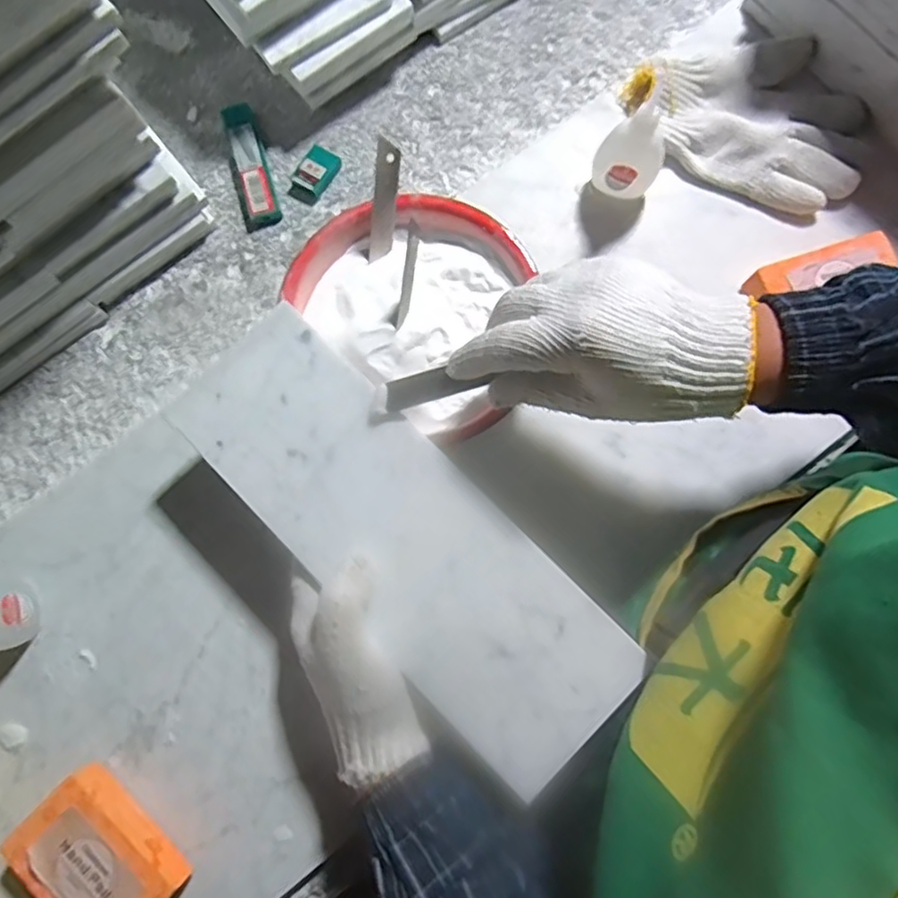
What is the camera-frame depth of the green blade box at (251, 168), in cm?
47.5
